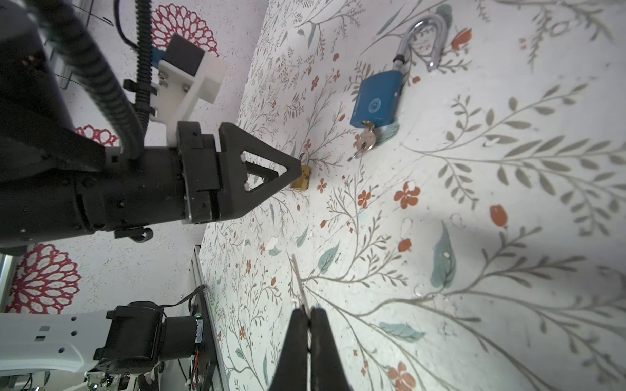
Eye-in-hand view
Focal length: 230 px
please estimate depth for the key at pixel <296, 272>
[A] 10.7 cm [B] 5.0 cm [C] 22.8 cm
[C] 22.8 cm
Identify whichever of the spot at <198, 378> and the spot at <157, 374> lies farther from the camera.
[A] the spot at <198, 378> [B] the spot at <157, 374>
[B] the spot at <157, 374>
Depth check: which is nearer the camera, the spot at <525, 385> or the spot at <274, 356>?
[A] the spot at <525, 385> [B] the spot at <274, 356>
[A] the spot at <525, 385>
So how far is the spot at <525, 385> from the spot at <157, 374>?
[A] 220.8 cm [B] 137.9 cm [C] 86.1 cm
[C] 86.1 cm
